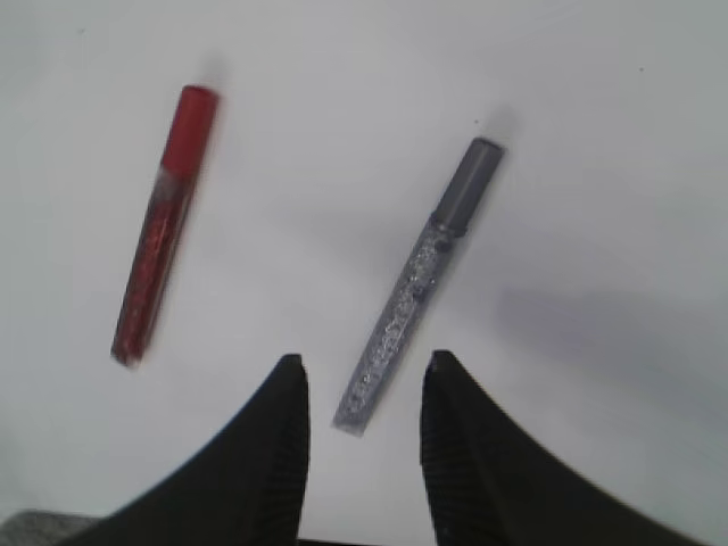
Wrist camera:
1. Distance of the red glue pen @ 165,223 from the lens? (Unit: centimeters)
The depth is 22.6 cm.
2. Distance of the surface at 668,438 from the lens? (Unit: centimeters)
The depth is 20.1 cm.
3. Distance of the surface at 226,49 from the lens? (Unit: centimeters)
The depth is 21.3 cm.
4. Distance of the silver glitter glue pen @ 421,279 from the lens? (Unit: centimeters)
The depth is 19.9 cm.
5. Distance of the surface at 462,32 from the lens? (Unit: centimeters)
The depth is 18.6 cm.
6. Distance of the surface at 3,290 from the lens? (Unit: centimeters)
The depth is 28.4 cm.
